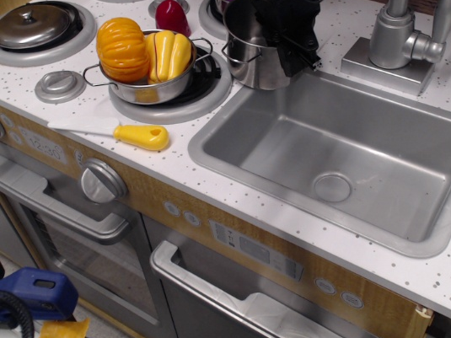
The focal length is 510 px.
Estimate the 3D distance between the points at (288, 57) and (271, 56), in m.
0.044
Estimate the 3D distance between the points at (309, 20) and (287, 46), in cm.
3.1
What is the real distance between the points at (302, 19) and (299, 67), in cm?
6.0
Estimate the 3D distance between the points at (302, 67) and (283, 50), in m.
0.047
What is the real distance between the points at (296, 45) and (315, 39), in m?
0.028
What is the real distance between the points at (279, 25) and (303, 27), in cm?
2.3
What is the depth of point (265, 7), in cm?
46.7
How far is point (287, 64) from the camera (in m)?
0.499
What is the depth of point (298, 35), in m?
0.465
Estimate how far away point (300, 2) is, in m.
0.459
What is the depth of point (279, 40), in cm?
51.2
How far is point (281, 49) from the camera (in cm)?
48.5
